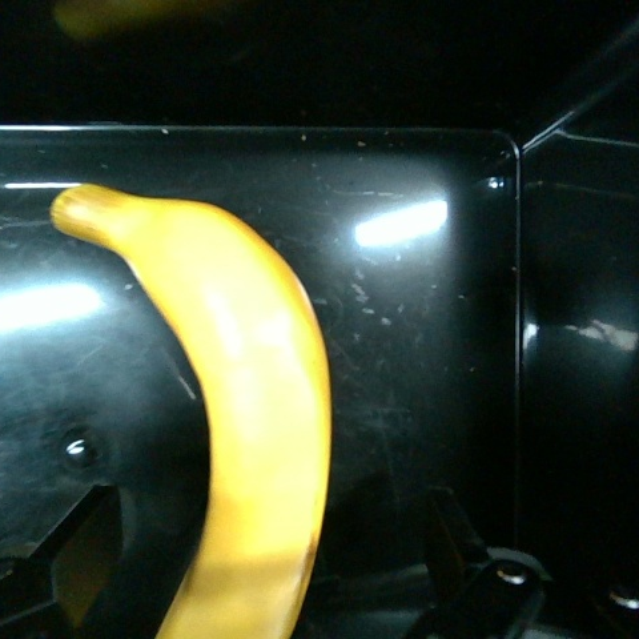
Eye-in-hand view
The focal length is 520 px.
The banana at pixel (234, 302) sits 3in from the gripper's fingertips.
